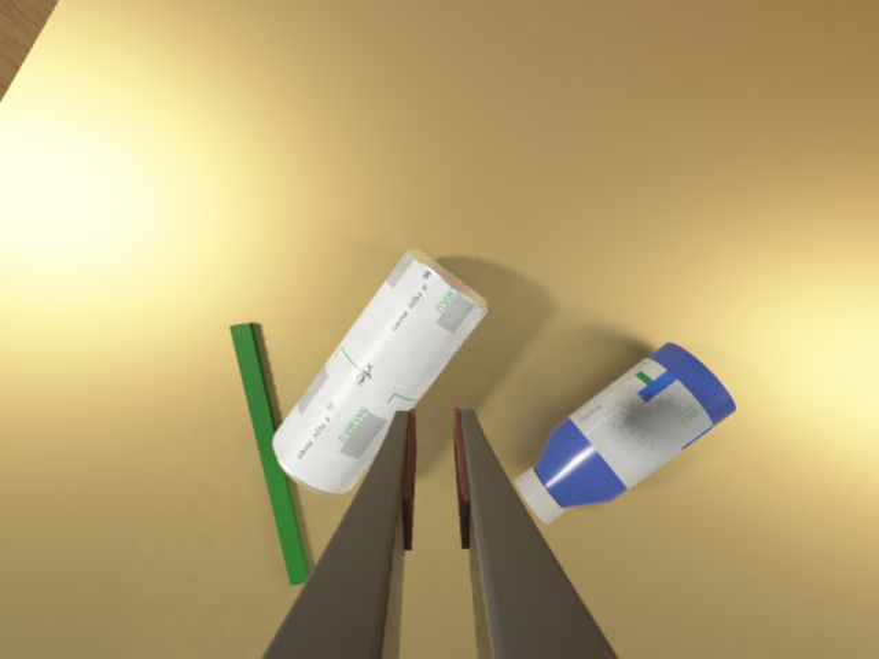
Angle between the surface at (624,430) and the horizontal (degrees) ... 34
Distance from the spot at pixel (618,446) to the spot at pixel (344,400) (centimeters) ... 14
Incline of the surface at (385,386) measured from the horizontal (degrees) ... 9
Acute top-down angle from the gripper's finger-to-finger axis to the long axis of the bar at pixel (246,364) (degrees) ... 82
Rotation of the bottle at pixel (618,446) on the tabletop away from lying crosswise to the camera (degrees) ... 39
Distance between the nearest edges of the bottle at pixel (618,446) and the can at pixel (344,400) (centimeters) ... 8
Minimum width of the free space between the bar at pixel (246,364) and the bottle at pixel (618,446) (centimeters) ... 14
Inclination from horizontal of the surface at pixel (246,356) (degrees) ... 0
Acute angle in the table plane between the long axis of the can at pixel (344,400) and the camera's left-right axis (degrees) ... 53
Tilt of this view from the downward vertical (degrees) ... 10
